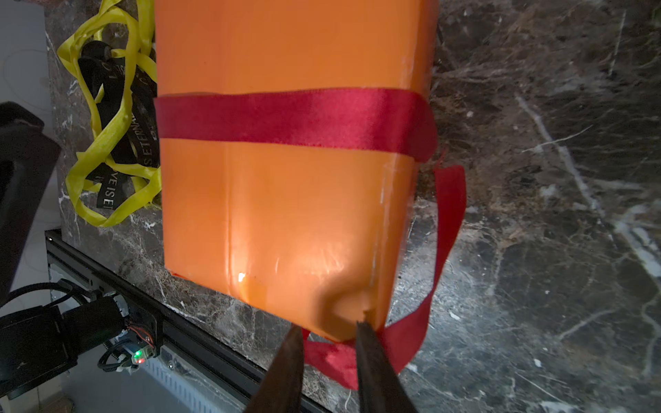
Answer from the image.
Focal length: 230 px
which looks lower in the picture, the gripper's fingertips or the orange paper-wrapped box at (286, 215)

In the picture, the gripper's fingertips appear lower than the orange paper-wrapped box at (286, 215).

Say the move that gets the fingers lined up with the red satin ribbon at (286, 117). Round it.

2 centimetres left and 8 centimetres up to line up with the red satin ribbon at (286, 117).

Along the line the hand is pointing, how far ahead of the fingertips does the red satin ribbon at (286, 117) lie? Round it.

Close to 4 centimetres.

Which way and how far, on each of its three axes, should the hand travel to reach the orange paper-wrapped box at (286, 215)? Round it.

Move 2 centimetres left, 4 centimetres up and 3 centimetres forward.

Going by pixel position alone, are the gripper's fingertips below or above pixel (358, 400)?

In the frame, the gripper's fingertips are above pixel (358, 400).

